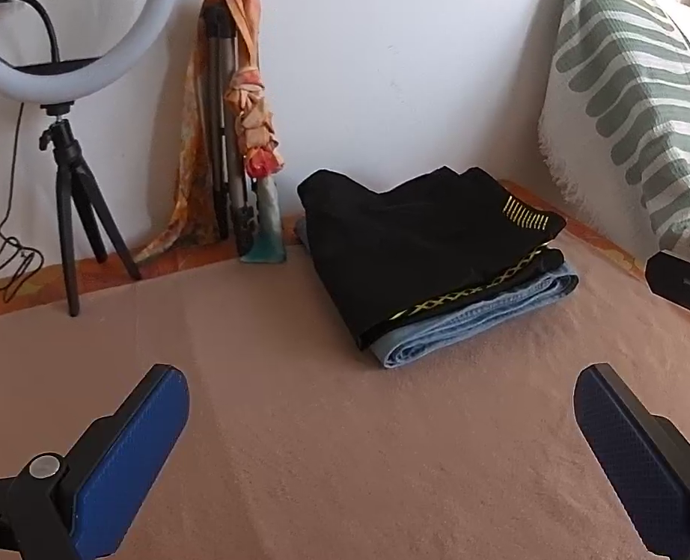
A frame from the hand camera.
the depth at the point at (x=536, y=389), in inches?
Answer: 15.2
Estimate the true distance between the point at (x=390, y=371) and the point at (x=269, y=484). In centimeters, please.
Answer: 15.3
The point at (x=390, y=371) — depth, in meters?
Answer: 0.411
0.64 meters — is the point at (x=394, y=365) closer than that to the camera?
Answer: Yes.
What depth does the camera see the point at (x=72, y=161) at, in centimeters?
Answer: 41.2
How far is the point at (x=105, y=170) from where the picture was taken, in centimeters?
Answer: 51.2
